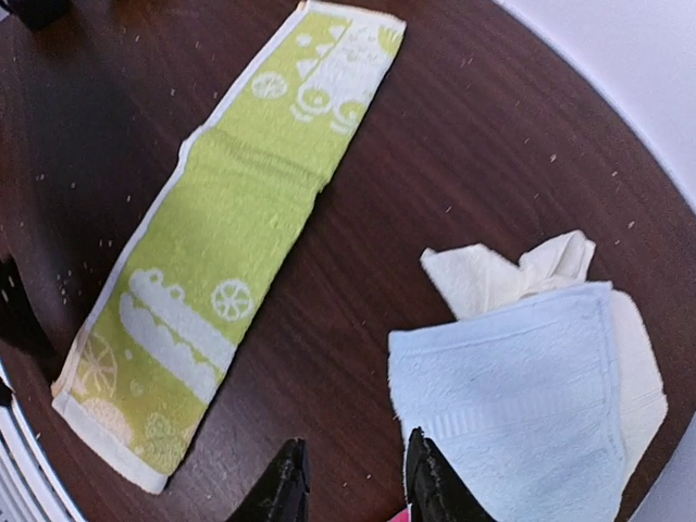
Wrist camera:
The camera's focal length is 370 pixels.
(1) which way from the cream-white cloth near (476, 282) is the gripper in the image, left or right?
Solution: left
(2) Would moving the towel near (153, 348) left or right bring it to the horizontal centre of the image?
Solution: right
